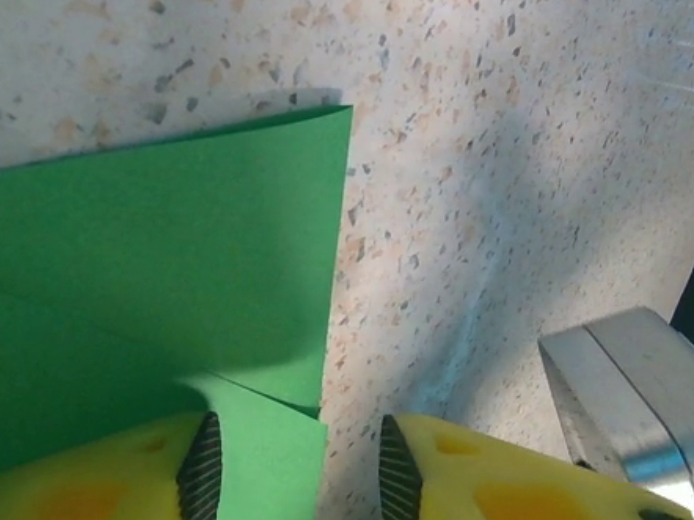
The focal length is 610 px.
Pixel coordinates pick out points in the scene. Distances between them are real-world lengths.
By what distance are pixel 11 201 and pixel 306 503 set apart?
95 millimetres

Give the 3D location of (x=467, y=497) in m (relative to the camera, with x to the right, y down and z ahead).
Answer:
(0.013, 0.026, 0.070)

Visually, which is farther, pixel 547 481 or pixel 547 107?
pixel 547 107

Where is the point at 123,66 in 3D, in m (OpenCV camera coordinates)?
(-0.023, -0.020, 0.061)

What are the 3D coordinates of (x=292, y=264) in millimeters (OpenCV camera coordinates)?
(-8, 1, 94)

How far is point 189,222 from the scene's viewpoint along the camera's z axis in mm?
75

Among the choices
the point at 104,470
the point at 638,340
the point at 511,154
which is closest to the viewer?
the point at 104,470

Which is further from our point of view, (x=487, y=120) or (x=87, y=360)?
(x=487, y=120)

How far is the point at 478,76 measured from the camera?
121 millimetres

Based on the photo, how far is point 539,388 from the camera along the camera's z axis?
26.8cm

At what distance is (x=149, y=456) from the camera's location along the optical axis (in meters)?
0.07

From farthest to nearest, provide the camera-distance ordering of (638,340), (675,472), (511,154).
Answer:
(511,154) → (638,340) → (675,472)

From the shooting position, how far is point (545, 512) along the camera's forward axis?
0.232 feet

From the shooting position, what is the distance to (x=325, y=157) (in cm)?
9.0

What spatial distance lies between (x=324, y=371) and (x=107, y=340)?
54 millimetres

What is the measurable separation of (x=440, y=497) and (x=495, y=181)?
0.10 meters

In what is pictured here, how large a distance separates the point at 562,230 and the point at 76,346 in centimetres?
17.1

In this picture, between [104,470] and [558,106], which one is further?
[558,106]

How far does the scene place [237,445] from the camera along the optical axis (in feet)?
0.33

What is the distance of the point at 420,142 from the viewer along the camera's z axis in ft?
0.37

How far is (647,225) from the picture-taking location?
31.7 cm

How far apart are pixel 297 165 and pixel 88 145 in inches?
1.25
